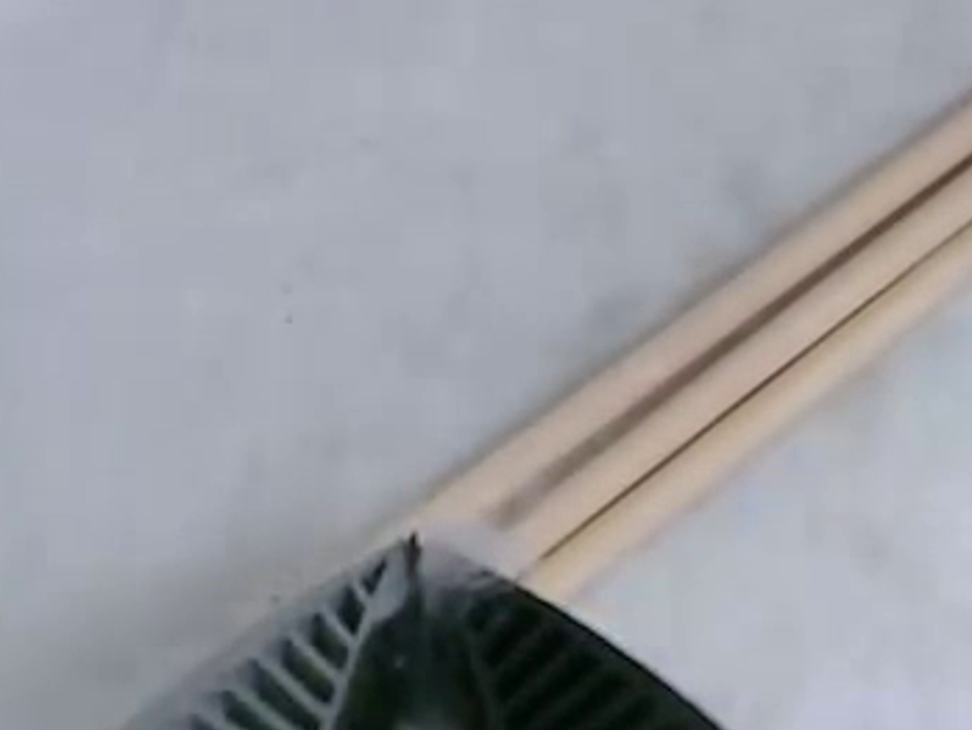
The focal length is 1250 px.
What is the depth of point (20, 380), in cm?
15.9
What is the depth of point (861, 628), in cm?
13.7
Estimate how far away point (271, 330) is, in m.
0.158
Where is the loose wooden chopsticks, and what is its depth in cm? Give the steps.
Position in the image: (912, 224)
Endpoints: (876, 165), (960, 280)
Size in pixels = sqrt((960 - 876)**2 + (280 - 165)**2) = 142 px
Physical size ~ 1.7 cm
Distance = focal length * physical size / size in pixels = 1250 * 1.7 / 142 = 15.0 cm
